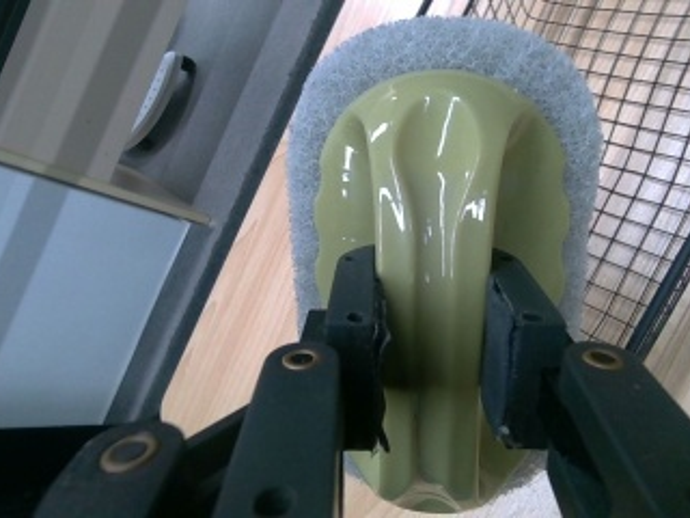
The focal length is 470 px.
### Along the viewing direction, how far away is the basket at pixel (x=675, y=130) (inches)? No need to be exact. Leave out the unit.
9

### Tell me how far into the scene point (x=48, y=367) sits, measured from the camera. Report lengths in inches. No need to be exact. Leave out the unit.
51

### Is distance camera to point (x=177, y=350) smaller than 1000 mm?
No.

